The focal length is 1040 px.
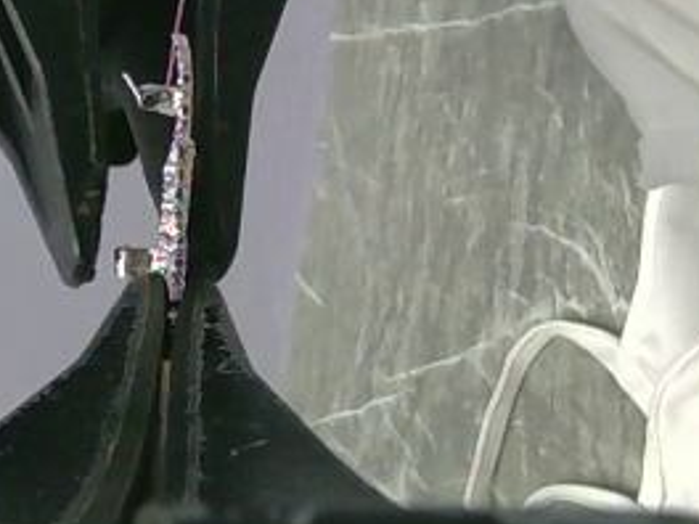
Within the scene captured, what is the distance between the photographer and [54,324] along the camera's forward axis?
585 mm

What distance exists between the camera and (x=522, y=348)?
349 millimetres

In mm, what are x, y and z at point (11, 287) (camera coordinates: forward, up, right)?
(577, -15, -193)

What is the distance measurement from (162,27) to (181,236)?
68mm

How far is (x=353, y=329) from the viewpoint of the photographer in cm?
51.1

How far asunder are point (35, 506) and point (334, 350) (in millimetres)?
461

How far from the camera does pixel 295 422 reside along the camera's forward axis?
0.096 metres

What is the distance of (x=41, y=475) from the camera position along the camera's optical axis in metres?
0.080

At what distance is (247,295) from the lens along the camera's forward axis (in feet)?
2.056

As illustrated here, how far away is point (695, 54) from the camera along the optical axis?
0.579 ft

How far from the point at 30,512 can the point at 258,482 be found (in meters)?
0.018

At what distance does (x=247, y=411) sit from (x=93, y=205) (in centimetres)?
6.2

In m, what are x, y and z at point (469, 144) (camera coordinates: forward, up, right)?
(0.418, 0.047, 0.047)

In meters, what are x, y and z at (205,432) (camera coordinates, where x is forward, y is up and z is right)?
(0.091, -0.015, -0.013)

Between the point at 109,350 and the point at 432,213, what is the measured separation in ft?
1.106

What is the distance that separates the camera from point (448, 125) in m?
0.442

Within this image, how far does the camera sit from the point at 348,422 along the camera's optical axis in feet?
1.620

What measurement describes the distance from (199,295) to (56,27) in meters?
0.050
